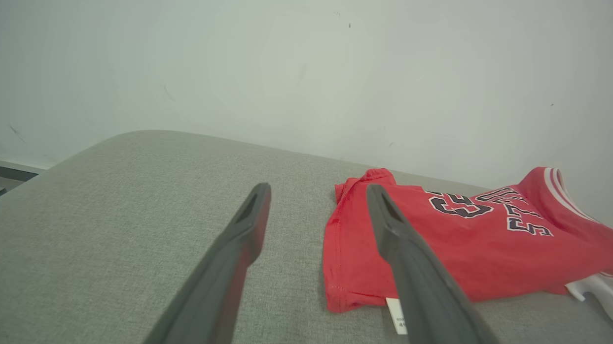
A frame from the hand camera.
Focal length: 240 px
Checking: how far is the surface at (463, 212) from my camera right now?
296 millimetres
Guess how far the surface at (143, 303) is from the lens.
170 millimetres
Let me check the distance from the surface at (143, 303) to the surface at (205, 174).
180 millimetres
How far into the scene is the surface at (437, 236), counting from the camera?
259 millimetres
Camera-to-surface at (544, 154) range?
648 millimetres
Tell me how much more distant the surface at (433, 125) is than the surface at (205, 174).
295 millimetres
